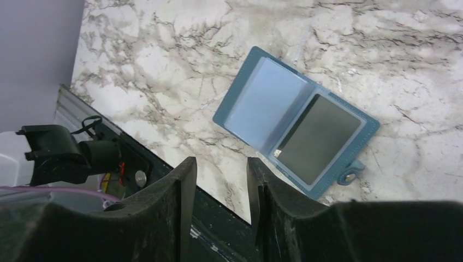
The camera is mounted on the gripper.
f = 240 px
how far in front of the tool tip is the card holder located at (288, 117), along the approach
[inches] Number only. 3.9
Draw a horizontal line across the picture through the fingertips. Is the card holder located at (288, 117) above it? yes
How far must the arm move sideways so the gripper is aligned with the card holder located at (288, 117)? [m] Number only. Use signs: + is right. 0.069
